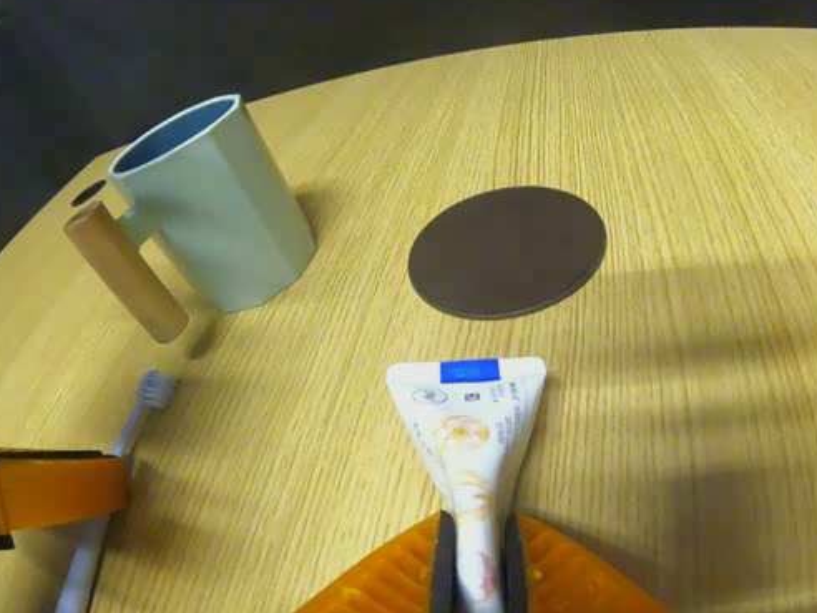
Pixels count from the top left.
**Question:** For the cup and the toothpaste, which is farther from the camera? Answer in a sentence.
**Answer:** Of the cup and the toothpaste, the one sitting further away is the cup.

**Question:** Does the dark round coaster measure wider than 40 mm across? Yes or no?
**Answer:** Yes

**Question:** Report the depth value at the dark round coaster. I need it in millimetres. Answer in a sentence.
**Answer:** From the viewpoint of this photo, the dark round coaster is 220 mm away.

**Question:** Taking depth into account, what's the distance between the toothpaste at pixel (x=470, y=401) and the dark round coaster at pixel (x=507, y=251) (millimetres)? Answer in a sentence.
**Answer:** In the real scene, the toothpaste at pixel (x=470, y=401) and the dark round coaster at pixel (x=507, y=251) are separated by 89 mm, point to point.

